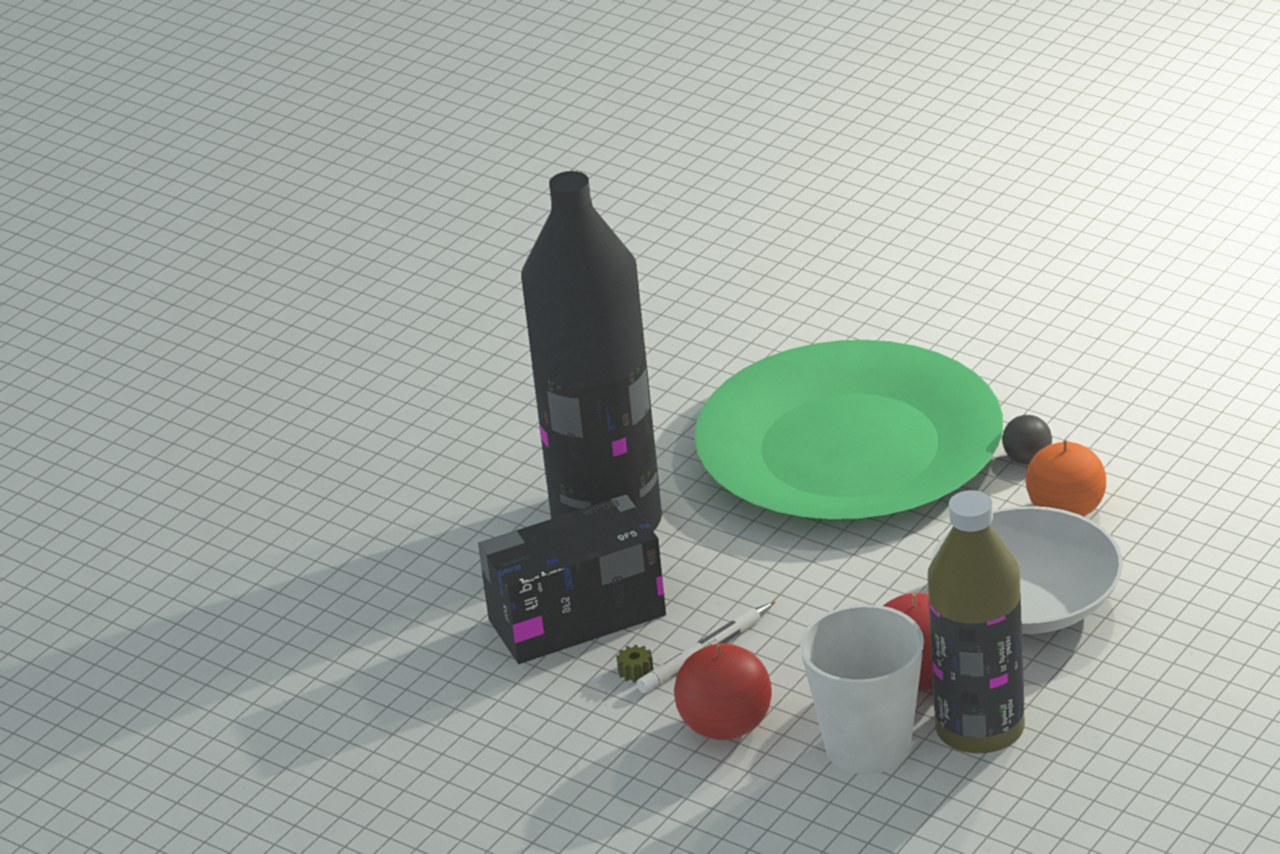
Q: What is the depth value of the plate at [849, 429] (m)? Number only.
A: 2.97
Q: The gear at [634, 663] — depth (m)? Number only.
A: 2.73
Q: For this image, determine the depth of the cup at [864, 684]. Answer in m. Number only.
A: 2.57
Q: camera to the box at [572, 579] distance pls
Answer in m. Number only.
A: 2.75
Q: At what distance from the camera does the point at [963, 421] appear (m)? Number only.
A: 2.96
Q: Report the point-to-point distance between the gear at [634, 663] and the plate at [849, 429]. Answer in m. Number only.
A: 0.34
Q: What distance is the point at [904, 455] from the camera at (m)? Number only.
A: 2.94
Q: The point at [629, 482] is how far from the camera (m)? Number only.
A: 2.85
